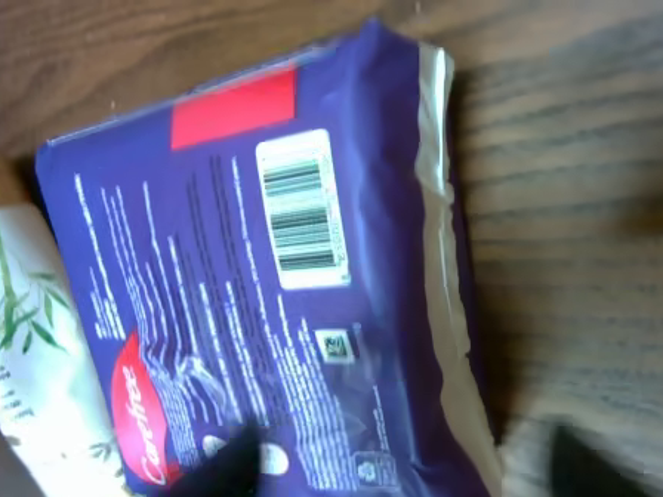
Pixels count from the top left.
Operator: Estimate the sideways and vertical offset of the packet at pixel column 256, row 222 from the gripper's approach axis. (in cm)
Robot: Left by 3.3 cm, up by 3.5 cm
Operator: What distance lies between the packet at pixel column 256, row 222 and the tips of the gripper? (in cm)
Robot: Approximately 5.6 cm
